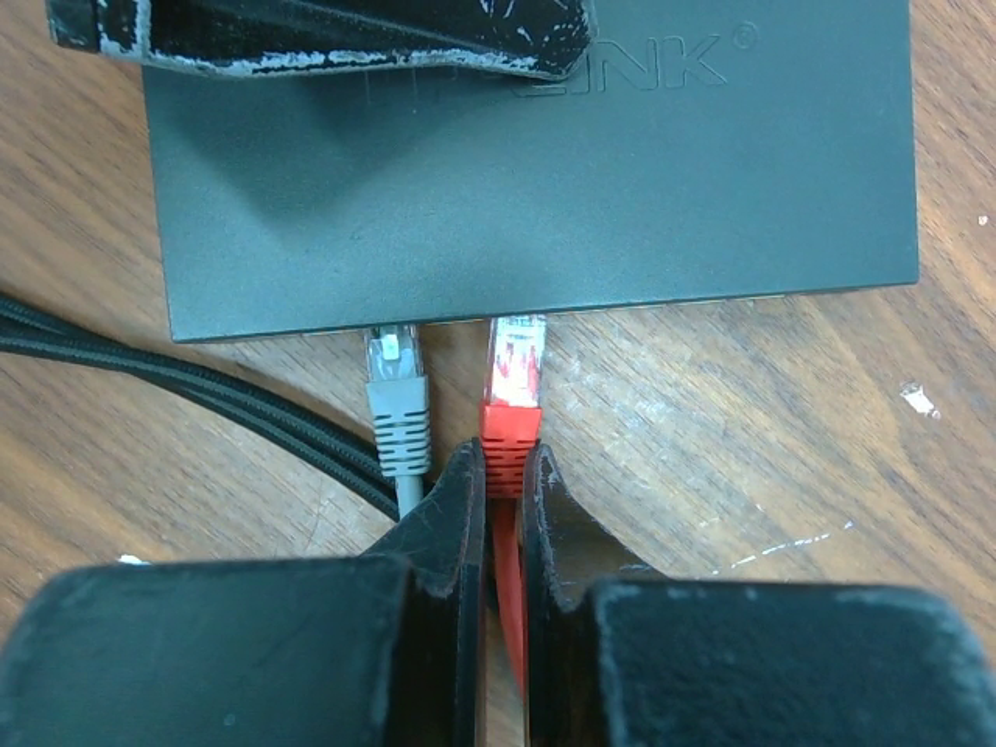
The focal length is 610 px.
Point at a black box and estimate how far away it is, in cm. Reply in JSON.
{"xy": [721, 154], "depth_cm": 12.7}
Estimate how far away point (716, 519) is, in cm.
15.8
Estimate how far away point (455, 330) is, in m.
0.15
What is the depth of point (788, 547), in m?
0.16
